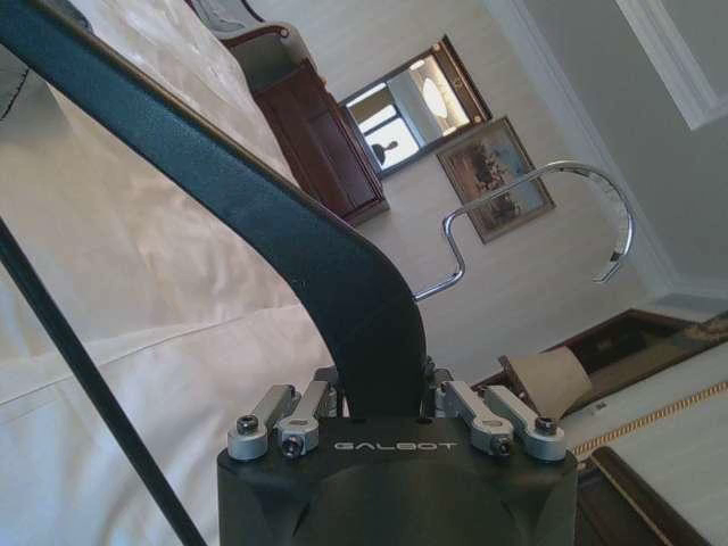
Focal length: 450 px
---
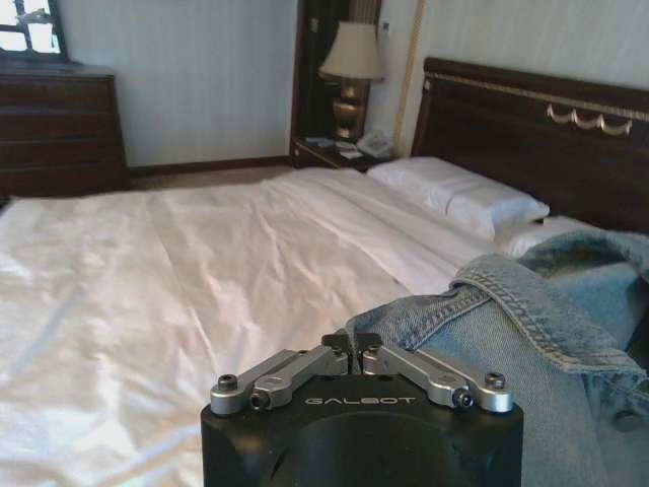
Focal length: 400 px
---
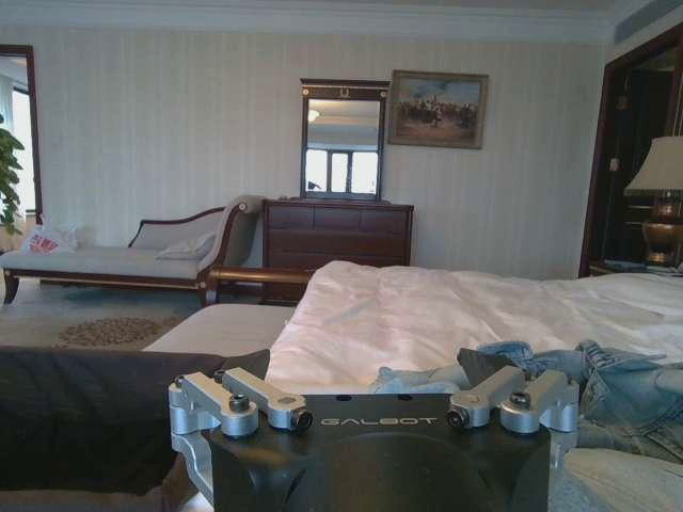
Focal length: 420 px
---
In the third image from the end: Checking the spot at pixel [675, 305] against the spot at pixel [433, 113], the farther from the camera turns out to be the spot at pixel [433, 113].
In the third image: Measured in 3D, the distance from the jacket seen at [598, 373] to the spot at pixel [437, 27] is 3.7 m.
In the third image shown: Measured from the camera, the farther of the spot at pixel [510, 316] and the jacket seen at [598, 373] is the spot at pixel [510, 316].
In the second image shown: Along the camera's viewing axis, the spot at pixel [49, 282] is 1.0 m out.
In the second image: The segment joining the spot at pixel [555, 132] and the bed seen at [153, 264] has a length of 1.7 m.
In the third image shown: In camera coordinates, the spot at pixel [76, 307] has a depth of 3.1 m.
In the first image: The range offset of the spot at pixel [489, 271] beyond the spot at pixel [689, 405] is 1.7 m.
